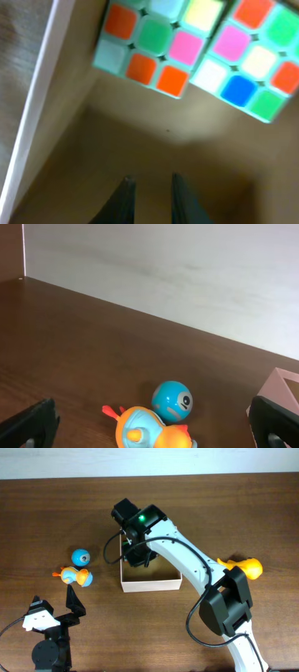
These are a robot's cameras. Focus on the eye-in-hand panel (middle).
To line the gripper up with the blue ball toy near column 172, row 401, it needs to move 2.3cm to the right.
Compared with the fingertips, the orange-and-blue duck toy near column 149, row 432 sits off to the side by 0.6cm to the left.
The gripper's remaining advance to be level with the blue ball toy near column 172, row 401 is 13.3cm.
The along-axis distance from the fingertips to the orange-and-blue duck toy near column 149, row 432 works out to 8.3cm.
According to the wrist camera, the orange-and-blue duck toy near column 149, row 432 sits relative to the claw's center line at 12.2cm down.
